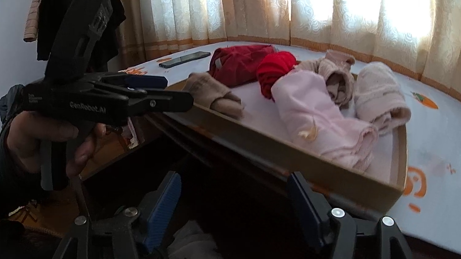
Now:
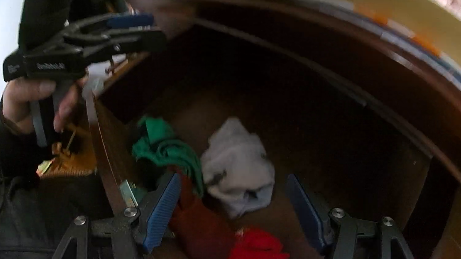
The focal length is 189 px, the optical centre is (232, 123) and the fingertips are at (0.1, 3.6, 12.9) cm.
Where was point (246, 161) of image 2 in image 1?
[201, 253]
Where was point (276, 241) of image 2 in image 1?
out of view
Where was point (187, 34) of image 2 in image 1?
[156, 143]
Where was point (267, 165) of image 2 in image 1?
[217, 257]
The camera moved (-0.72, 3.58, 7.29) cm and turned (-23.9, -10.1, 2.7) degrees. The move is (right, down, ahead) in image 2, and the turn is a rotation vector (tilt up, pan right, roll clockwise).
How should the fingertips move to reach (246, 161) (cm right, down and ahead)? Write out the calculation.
In image 1: (201, 253)
Lens distortion: too large to triangulate
Depth: about 18.4 cm
Right of the camera = (x - centre x) * depth / focal length = (246 - 232) * 18.4 / 189 = 1.4 cm
Down from the camera = (y - centre y) * depth / focal length = (161 - 123) * 18.4 / 189 = 3.7 cm
Offset = (right, down, depth) - fingertips = (1.4, 3.7, 18.4) - (0.1, 3.6, 12.9) = (1.3, 0.1, 5.5) cm
Between the fingers? no
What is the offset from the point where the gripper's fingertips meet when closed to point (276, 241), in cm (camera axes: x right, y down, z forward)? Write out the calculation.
In image 1: out of view, so can't triangulate
Depth: about 14.4 cm
Right of the camera: about 4.1 cm
Down from the camera: about 10.7 cm
Offset = (right, down, depth) - fingertips = (4.1, 10.7, 14.4) - (0.1, 3.6, 12.9) = (4.0, 7.1, 1.5) cm
Between the fingers? no
